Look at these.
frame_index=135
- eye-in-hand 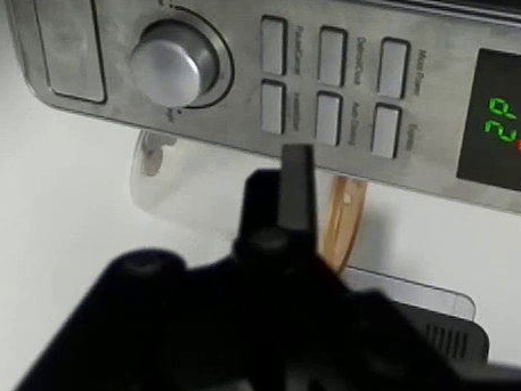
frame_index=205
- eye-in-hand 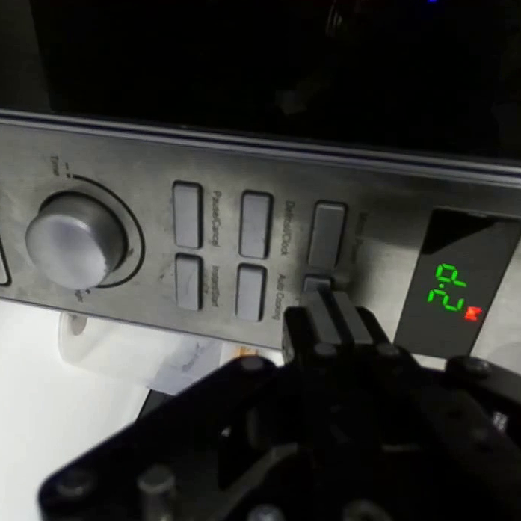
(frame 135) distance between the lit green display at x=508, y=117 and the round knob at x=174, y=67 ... 12.0 cm
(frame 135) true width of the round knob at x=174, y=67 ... 3.3 cm
